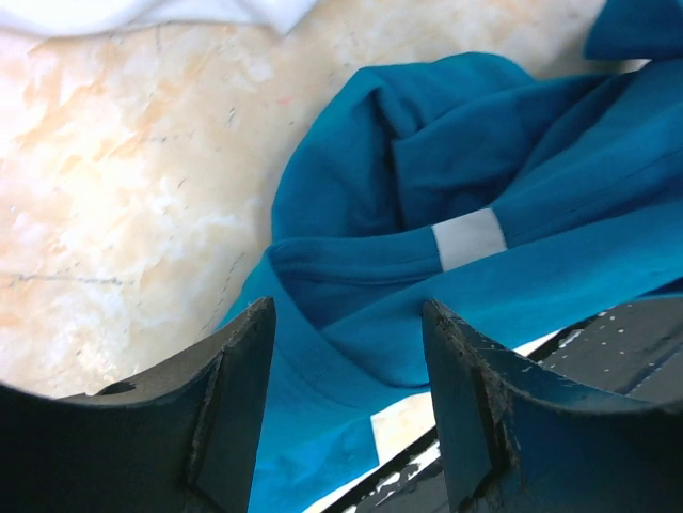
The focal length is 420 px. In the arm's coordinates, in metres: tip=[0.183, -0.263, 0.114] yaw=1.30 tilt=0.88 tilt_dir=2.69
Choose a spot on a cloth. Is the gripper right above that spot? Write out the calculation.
Cloth: at (459, 181)
Spot straight below the gripper: (334, 300)
Error right in the picture ≈ 0.074 m
Error up in the picture ≈ 0.059 m
Picture right, in the arm's axes = (cos(yaw), sin(yaw)) = (cos(1.30), sin(1.30)) = (0.267, 0.964)
Picture up, in the arm's axes = (-sin(yaw), cos(yaw)) = (-0.964, 0.267)
Move = error right × picture right + error up × picture up = 0.074 × (0.267, 0.964) + 0.059 × (-0.964, 0.267) = (-0.037, 0.087) m
Target = tip + move = (0.183, -0.263) + (-0.037, 0.087) = (0.146, -0.176) m
Length of the move = √((-0.037)² + 0.087²) = 0.095 m
Lined up (within 0.02 m)? 0.095 ≥ 0.02, so no
